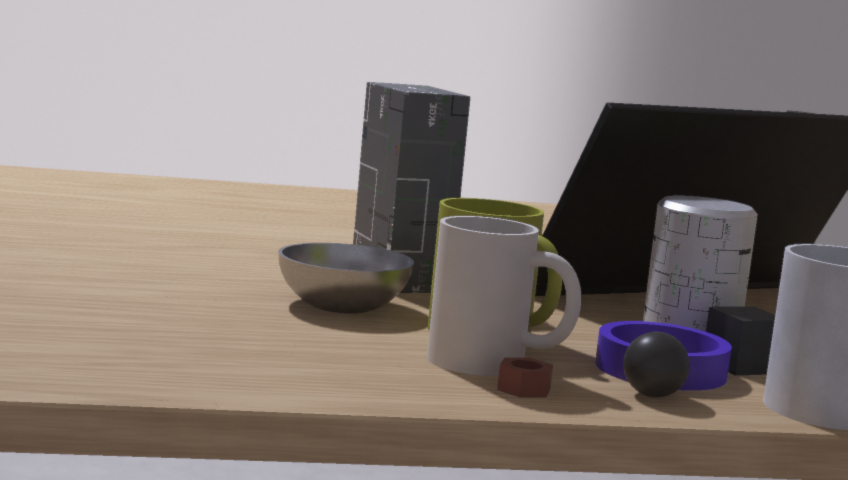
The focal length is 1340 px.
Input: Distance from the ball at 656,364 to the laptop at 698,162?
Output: Around 30.7 centimeters.
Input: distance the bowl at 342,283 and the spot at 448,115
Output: Around 18.7 centimeters.
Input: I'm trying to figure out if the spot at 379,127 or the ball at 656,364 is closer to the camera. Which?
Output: The ball at 656,364.
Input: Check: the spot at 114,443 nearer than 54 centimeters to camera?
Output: No.
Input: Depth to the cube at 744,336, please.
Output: Around 94.3 centimeters.
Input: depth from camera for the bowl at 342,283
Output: Around 98.7 centimeters.
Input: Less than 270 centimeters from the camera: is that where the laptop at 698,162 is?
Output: Yes.
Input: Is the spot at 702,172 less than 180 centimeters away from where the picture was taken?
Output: Yes.
